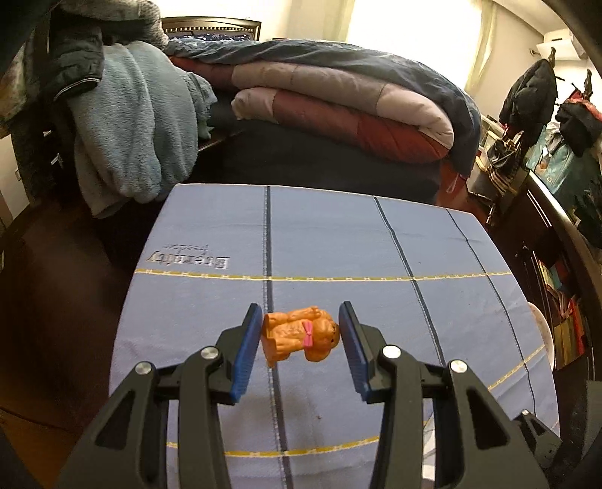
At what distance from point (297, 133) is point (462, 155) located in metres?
0.395

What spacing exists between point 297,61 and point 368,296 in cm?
53.2

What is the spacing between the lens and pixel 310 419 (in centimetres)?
13.8

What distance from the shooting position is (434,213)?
0.352 m

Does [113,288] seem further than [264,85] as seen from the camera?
Yes

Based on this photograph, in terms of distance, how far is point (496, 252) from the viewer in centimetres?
32.3

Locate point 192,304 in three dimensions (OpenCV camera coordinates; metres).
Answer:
(-0.097, 0.048, 0.184)

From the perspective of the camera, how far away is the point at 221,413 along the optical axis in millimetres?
130

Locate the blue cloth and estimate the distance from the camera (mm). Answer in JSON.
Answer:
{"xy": [338, 240], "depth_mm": 266}

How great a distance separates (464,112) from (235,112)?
0.557 m

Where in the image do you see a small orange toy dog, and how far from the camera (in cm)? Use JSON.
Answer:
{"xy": [301, 336], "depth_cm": 10.7}

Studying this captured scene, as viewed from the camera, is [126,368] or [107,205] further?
[107,205]

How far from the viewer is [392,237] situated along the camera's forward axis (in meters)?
0.288

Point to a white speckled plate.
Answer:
(542,327)

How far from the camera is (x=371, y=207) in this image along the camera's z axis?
12.76 inches

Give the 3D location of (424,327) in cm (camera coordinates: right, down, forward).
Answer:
(12.6, 8.0, 20.4)

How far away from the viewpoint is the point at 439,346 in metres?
0.191

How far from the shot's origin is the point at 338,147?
48.0 centimetres

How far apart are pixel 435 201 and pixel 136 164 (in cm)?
60.8

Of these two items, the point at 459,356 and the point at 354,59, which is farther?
the point at 354,59
